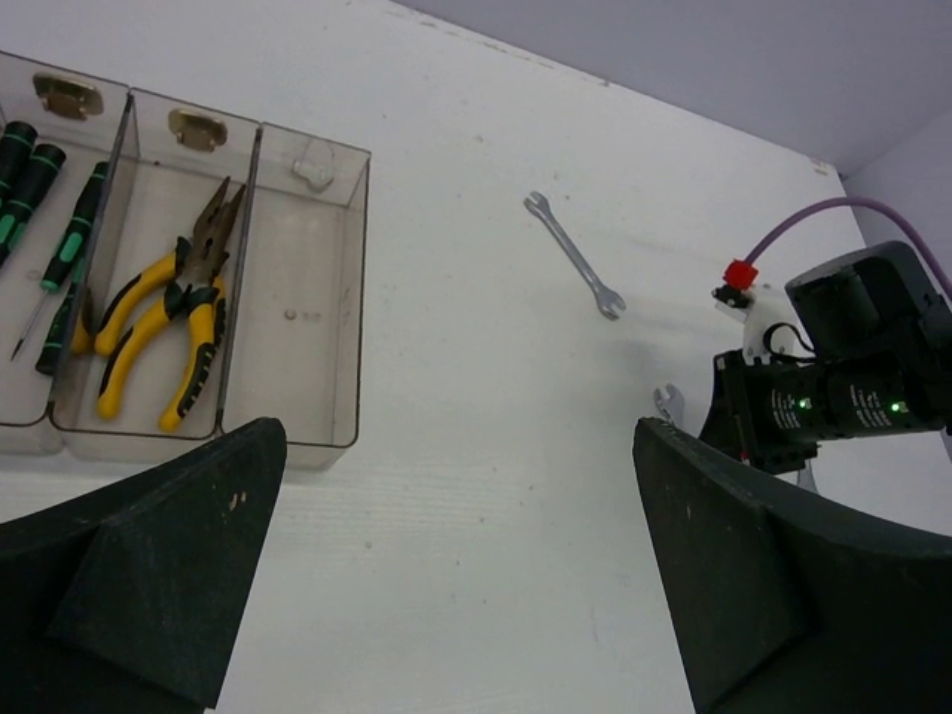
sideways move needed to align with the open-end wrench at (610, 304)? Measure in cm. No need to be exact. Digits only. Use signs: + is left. -13
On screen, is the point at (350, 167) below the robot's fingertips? No.
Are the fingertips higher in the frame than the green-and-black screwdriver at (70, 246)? No.
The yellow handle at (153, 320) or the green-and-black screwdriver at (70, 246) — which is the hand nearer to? yellow handle
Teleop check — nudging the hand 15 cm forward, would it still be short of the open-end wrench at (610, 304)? Yes.
